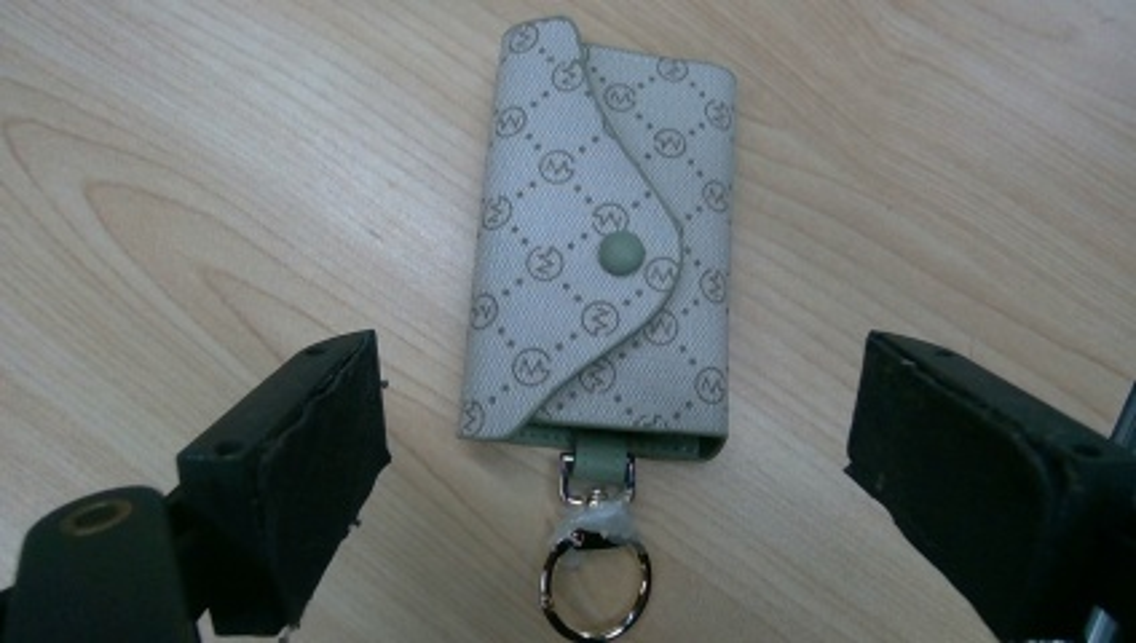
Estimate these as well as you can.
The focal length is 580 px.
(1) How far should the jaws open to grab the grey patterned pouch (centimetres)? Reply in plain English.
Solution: The estimated width of the grey patterned pouch is 5.9 centimeters.
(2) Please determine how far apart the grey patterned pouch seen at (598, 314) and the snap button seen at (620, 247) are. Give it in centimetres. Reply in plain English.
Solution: The 3D distance between the grey patterned pouch seen at (598, 314) and the snap button seen at (620, 247) comes to 1.6 centimeters.
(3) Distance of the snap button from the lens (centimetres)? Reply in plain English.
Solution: Measured from the camera, the snap button is 13.2 centimeters away.
